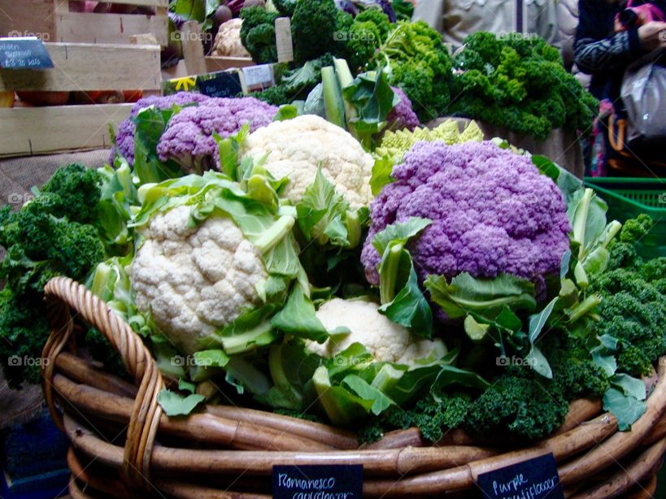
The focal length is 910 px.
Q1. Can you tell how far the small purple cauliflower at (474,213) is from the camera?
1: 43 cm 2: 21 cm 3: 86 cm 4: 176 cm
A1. 3

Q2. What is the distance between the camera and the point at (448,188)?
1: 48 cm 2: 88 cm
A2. 2

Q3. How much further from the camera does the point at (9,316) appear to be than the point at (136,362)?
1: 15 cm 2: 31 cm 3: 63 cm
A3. 1

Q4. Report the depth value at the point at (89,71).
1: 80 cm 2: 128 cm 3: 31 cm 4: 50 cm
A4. 2

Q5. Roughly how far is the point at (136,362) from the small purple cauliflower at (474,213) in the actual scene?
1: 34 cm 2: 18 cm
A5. 1

